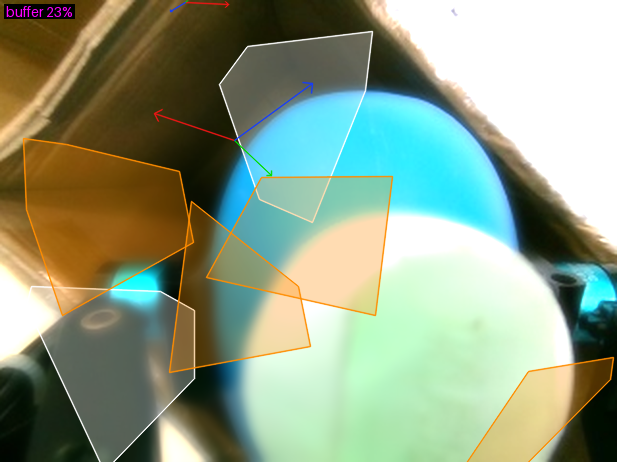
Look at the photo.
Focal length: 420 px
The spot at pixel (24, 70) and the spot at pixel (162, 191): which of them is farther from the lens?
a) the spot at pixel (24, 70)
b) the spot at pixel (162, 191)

b)

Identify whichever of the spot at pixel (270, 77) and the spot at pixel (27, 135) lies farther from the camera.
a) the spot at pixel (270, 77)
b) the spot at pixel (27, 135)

a)

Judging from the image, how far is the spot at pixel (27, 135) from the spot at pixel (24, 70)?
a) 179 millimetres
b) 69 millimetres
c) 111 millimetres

c)

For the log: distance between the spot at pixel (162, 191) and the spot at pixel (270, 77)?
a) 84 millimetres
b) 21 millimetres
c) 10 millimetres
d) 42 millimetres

a)

